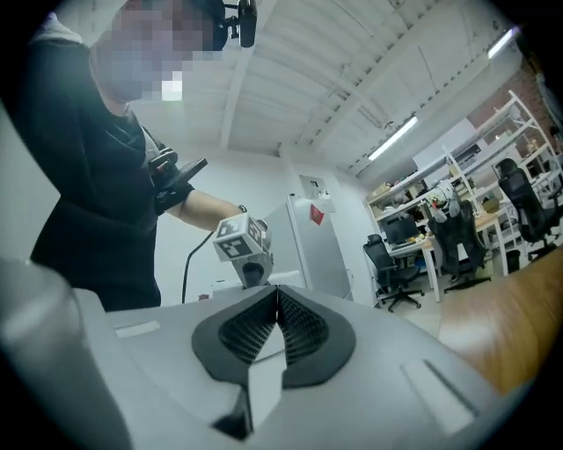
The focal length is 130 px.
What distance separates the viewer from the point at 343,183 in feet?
8.61

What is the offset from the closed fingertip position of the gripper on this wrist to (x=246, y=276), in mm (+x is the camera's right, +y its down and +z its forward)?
(-79, 83, 194)

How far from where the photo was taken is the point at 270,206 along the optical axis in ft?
5.21

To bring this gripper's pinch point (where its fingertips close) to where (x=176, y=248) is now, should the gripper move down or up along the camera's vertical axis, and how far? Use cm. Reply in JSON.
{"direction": "down", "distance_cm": 19.9}

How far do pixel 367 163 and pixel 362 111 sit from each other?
1355 mm

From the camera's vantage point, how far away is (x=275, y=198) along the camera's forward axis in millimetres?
1677

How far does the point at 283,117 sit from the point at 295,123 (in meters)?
0.21

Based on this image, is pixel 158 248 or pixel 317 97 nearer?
pixel 158 248

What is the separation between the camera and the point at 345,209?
6.104ft

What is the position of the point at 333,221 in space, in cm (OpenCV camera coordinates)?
(64.8, 2.6, 162.7)

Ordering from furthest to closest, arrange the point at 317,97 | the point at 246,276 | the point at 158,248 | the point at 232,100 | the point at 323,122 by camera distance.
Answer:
the point at 323,122
the point at 317,97
the point at 232,100
the point at 158,248
the point at 246,276

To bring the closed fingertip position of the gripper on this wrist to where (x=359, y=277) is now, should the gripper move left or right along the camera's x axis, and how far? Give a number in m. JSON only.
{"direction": "right", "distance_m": 0.964}

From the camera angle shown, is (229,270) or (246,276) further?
(229,270)

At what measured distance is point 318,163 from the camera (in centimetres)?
205.7

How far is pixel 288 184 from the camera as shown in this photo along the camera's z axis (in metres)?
1.83

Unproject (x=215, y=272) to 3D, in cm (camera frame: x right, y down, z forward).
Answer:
(-59.7, 47.1, 106.7)

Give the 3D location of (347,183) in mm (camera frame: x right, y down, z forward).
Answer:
(1404, -799, 2694)

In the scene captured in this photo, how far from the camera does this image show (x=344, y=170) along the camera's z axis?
2.92 metres

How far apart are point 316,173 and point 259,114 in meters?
1.14

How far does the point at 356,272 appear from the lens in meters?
1.47

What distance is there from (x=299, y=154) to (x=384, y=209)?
2.06m

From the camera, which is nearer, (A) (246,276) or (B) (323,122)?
(A) (246,276)

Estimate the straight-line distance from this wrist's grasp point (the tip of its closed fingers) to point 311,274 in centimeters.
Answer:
72.2

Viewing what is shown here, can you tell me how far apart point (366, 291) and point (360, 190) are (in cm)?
230.4

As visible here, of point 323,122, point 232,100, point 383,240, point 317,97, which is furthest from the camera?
point 383,240

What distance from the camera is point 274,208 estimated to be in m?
1.60

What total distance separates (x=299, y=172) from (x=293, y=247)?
1.21 metres
